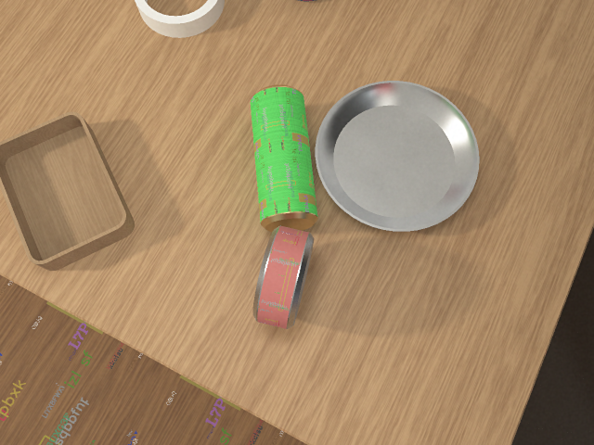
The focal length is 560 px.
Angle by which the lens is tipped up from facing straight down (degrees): 17
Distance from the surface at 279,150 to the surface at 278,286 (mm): 133
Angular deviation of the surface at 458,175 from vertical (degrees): 50
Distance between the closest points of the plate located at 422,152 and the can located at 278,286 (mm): 46
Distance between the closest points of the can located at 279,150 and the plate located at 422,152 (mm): 5
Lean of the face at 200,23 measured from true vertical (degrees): 1
